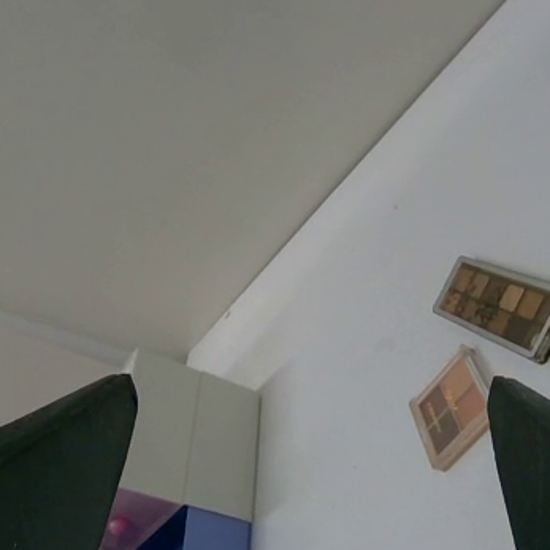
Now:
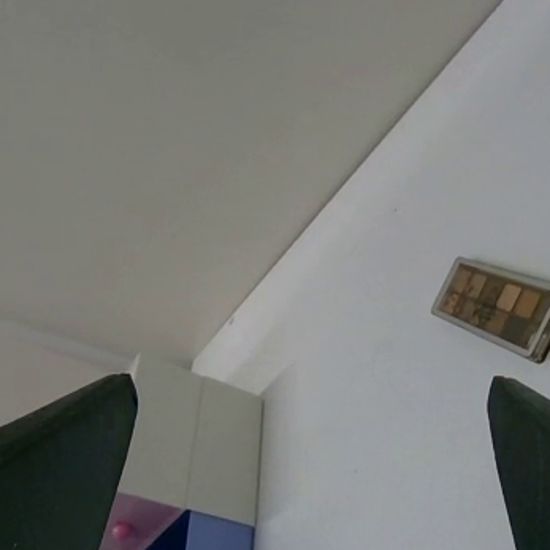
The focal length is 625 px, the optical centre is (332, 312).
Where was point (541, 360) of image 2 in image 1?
[543, 361]
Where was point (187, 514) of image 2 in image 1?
[185, 509]
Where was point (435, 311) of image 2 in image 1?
[436, 309]
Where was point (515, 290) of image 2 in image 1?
[518, 291]
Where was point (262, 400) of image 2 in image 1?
[259, 395]
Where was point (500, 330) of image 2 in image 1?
[502, 330]
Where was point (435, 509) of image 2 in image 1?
[435, 507]
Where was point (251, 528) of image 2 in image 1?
[248, 523]
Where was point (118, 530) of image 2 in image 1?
[114, 524]
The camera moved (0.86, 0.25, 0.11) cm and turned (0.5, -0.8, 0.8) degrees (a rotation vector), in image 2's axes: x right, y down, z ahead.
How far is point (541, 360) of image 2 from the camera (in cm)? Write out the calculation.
In image 1: (543, 361)
Lens distortion: small
Without the rotation = (543, 361) rotated by (-0.5, 0.8, -0.8) degrees = (554, 364)
Parallax in x = 554 - 541 = 13 px
Pixels from centre = 554 - 332 = 222 px
Depth = (focal length * move right - pixels from centre * move ahead) / parallax = (625 * 0.86 - 222 * 0.11) / 13 = (537.5 - 24.42) / 13 = 513.08 / 13 = 39.5 cm
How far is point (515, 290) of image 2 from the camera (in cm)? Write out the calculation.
In image 1: (518, 291)
Lens distortion: small
Without the rotation = (518, 291) rotated by (-0.5, 0.8, -0.8) degrees = (527, 294)
Parallax in x = 527 - 515 = 12 px
Pixels from centre = 527 - 332 = 195 px
Depth = (focal length * move right - pixels from centre * move ahead) / parallax = (625 * 0.86 - 195 * 0.11) / 12 = (537.5 - 21.45) / 12 = 516.05 / 12 = 43.0 cm
